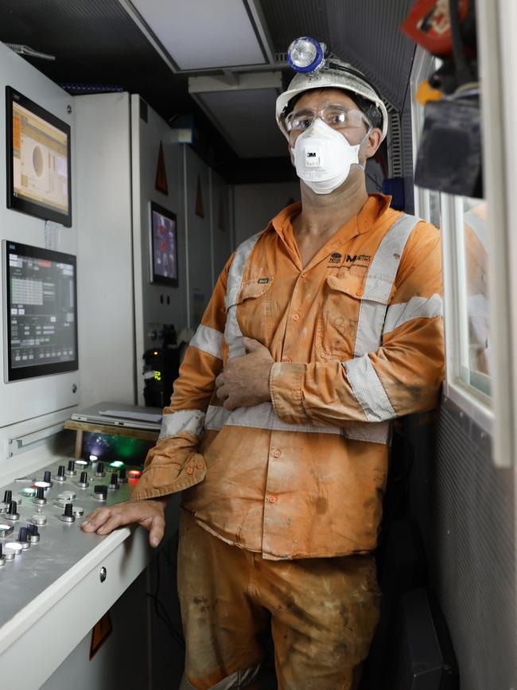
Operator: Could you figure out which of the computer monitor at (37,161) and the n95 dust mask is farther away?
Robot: the computer monitor
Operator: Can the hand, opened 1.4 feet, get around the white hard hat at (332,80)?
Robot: yes
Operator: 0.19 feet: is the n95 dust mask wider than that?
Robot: yes
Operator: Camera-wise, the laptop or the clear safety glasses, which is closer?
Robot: the clear safety glasses
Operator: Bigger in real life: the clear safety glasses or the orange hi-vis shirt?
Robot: the orange hi-vis shirt
